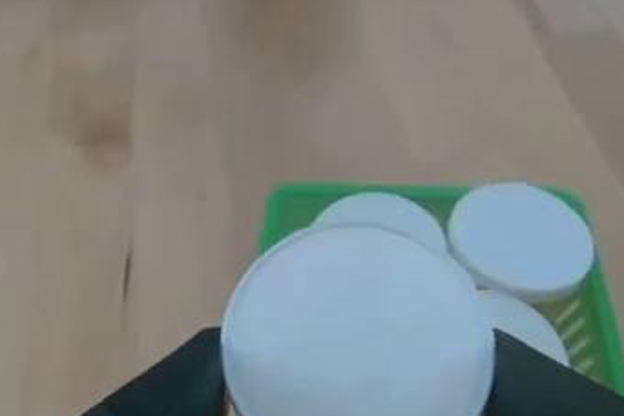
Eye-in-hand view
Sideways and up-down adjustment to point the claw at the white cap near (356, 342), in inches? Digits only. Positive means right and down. (0.0, -0.4)
